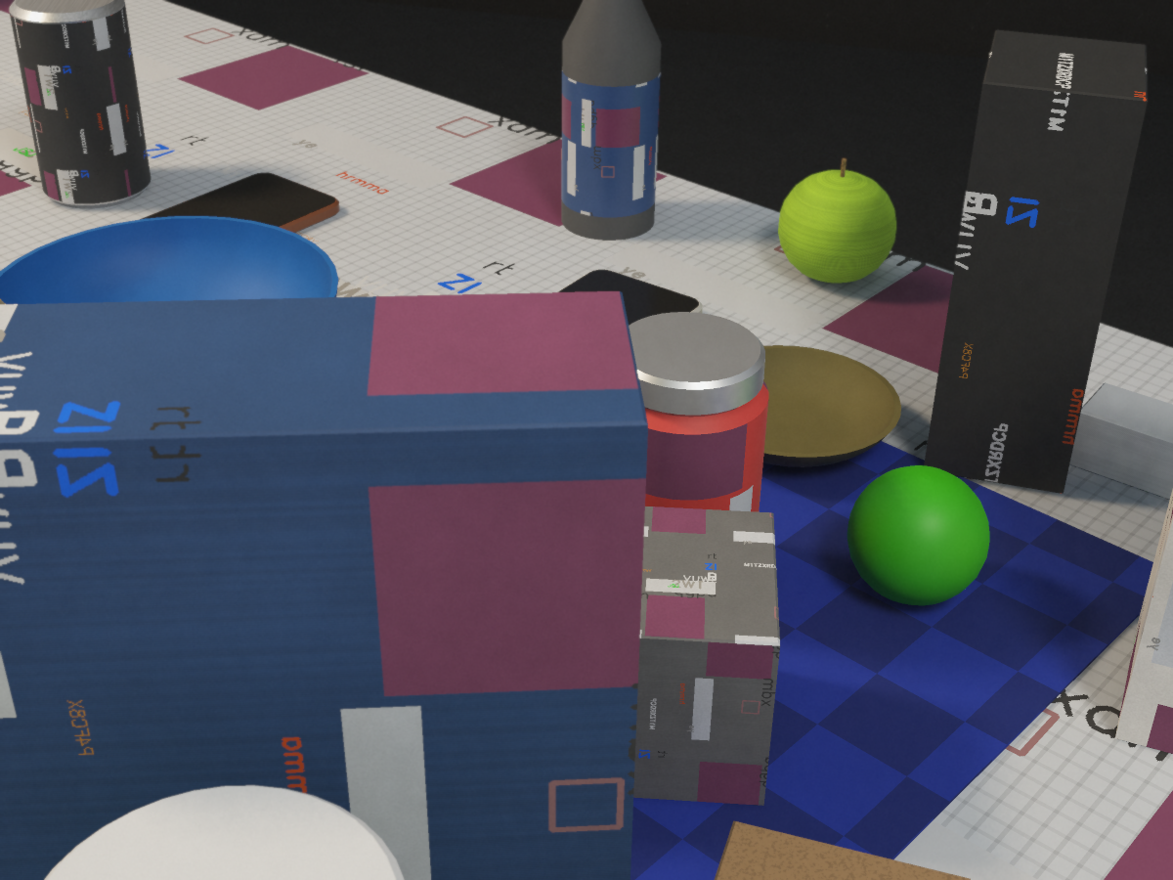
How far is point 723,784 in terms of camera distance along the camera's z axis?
0.542 metres

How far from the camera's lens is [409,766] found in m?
0.396

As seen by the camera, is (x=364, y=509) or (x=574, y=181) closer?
(x=364, y=509)

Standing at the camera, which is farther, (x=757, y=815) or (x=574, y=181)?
(x=574, y=181)

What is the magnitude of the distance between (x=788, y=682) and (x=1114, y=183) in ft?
0.791

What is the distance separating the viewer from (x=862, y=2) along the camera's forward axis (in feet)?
10.356

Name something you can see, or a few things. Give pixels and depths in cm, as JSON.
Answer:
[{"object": "ball", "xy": [918, 535], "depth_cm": 60.7}, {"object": "bowl", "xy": [823, 407], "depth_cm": 76.6}]

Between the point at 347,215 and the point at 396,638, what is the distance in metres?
0.624

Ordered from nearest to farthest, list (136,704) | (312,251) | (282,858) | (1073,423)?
(282,858) → (136,704) → (1073,423) → (312,251)

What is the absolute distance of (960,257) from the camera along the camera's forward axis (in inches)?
26.23

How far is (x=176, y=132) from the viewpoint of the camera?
1072mm

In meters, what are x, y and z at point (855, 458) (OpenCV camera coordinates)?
(0.127, 0.009, 0.735)

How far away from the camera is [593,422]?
0.346 m

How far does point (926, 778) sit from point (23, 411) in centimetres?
34.9

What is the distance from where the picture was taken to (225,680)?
0.377 metres

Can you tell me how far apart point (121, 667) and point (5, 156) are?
0.754m

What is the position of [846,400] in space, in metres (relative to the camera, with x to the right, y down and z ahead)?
(0.127, -0.019, 0.765)

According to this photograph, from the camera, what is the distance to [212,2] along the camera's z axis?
3403 millimetres
